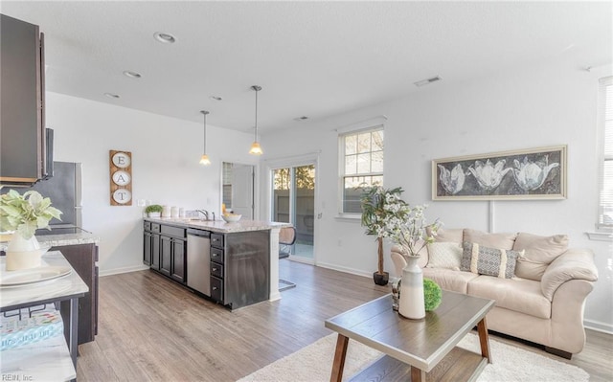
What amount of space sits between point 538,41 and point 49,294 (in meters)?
4.00

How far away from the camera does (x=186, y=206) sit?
552cm

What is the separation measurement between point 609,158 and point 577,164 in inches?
9.3

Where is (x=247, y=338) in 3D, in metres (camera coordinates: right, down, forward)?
(-0.52, 1.31, 2.58)

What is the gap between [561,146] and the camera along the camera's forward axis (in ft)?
9.85

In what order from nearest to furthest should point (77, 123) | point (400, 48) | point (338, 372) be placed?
point (338, 372)
point (400, 48)
point (77, 123)

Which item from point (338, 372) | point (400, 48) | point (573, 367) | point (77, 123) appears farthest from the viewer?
point (77, 123)

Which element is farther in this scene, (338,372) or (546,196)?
(546,196)

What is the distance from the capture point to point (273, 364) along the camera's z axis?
2.16m

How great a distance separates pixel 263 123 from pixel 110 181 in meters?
2.81

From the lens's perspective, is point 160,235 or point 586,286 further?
point 160,235

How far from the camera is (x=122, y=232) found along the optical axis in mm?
4816

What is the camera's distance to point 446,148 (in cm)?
385

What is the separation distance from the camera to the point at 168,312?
315 cm

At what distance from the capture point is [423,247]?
338 centimetres

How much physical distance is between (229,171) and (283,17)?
4.31 meters

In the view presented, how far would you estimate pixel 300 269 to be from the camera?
16.7 feet

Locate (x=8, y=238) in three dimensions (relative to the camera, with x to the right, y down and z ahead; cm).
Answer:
(-211, 34, 205)

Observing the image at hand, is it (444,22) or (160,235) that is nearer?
(444,22)

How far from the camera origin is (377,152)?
4680mm

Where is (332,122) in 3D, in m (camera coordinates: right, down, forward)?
(0.47, -1.24, 5.20)

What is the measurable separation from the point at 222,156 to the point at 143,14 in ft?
12.4

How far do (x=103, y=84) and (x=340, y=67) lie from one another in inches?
123
